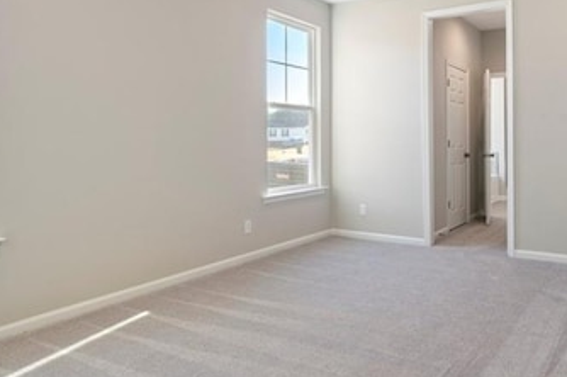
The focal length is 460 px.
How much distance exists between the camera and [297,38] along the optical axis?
4.97m

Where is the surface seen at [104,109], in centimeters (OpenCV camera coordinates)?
(-117, -56, 335)

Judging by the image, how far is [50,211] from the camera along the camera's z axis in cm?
317

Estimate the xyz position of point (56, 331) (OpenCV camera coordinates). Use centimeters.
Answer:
(-128, 81, 314)

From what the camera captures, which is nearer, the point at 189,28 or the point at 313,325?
the point at 313,325

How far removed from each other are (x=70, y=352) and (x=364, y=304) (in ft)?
5.64

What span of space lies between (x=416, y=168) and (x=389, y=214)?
600mm

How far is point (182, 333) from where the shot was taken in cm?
298

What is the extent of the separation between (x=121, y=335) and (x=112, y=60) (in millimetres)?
1773

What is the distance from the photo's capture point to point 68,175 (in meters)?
3.23

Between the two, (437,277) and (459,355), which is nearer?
(459,355)

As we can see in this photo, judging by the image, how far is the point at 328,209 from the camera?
541 cm

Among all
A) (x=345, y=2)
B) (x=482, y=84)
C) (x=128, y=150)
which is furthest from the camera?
(x=482, y=84)

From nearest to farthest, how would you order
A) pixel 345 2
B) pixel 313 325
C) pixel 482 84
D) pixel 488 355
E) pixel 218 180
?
1. pixel 488 355
2. pixel 313 325
3. pixel 218 180
4. pixel 345 2
5. pixel 482 84

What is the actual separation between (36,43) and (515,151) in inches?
151

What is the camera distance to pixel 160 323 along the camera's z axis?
3157mm

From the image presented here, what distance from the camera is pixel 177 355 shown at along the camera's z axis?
271cm

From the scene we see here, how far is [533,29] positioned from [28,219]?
13.7 feet

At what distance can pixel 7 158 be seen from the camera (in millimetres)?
2968

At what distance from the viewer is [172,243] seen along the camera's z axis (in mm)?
3874

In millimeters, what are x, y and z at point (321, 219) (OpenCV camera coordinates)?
(476, 336, 5321)

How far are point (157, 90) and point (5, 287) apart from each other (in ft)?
5.05

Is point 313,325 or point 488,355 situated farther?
point 313,325
